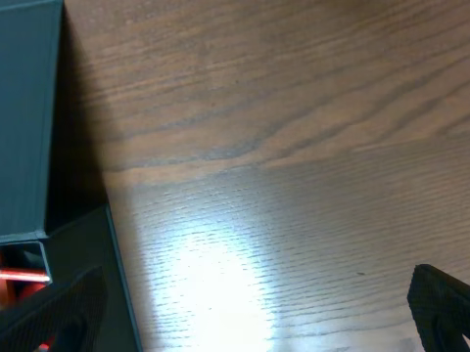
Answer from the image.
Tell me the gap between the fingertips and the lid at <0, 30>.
Roughly 28.8 cm.
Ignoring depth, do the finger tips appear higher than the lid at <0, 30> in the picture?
No.
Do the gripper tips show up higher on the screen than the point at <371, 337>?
Yes.
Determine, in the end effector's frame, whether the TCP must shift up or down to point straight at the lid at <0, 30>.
Up.
